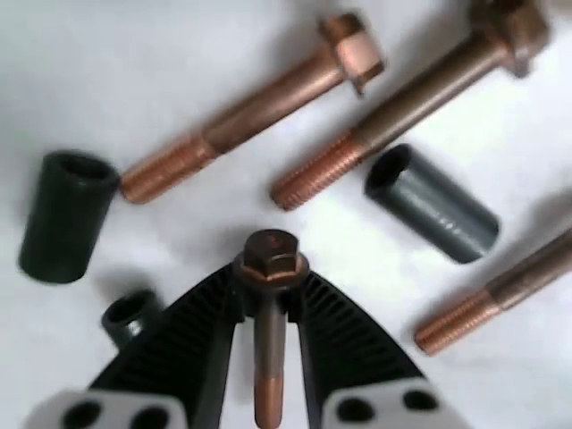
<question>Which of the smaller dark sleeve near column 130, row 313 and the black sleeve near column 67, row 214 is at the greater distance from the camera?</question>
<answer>smaller dark sleeve</answer>
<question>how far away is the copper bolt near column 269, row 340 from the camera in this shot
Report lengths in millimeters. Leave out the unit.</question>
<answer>119</answer>
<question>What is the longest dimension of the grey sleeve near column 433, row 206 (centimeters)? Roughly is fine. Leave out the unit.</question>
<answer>4</answer>
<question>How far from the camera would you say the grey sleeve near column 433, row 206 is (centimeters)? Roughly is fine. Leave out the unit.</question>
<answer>11</answer>
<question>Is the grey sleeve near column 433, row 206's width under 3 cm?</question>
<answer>yep</answer>
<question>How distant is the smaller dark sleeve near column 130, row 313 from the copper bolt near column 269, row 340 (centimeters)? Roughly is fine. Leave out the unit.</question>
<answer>5</answer>
